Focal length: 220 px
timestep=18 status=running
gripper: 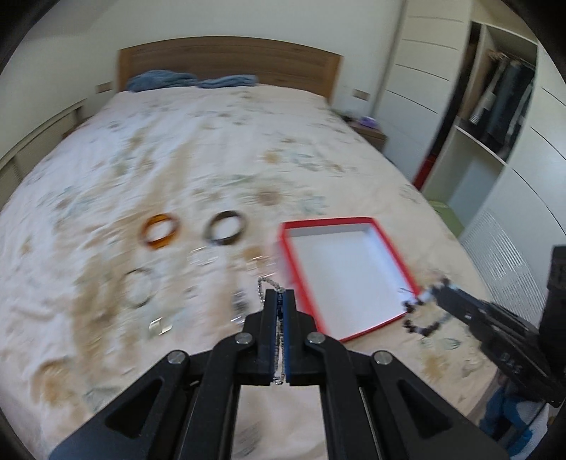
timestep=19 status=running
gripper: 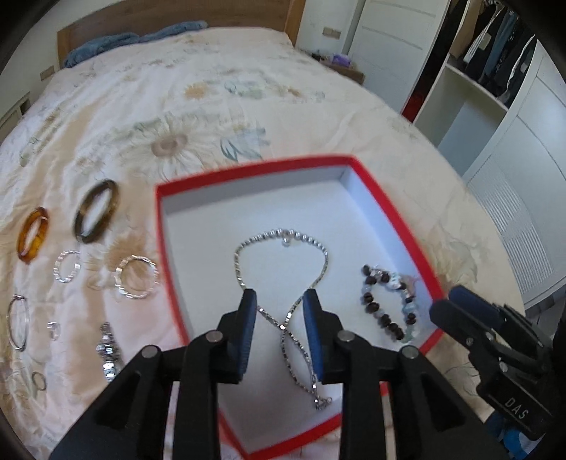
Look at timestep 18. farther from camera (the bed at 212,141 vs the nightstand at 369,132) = The nightstand
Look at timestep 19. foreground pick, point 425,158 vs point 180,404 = Point 180,404
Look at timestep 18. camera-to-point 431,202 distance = 1.475 meters
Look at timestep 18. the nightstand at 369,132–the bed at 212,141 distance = 1.505 meters
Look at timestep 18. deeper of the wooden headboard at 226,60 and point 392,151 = Point 392,151
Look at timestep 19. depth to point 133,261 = 0.160 meters
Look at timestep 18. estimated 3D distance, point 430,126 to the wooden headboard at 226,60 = 1.616 meters
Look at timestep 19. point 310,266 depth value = 0.188 meters
